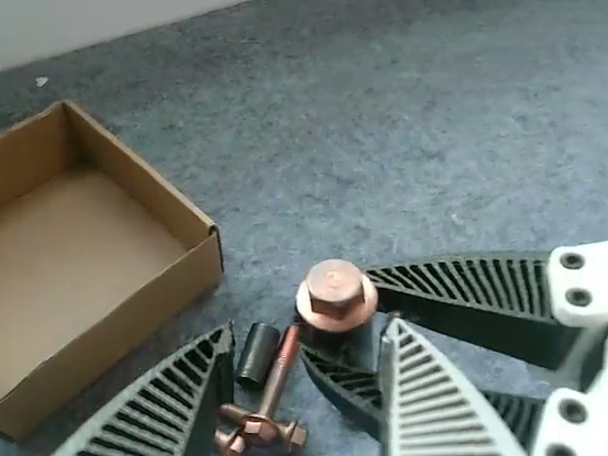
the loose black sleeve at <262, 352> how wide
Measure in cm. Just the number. 1.7
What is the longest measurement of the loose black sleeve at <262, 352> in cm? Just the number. 3.7
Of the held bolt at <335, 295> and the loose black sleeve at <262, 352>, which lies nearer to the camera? held bolt
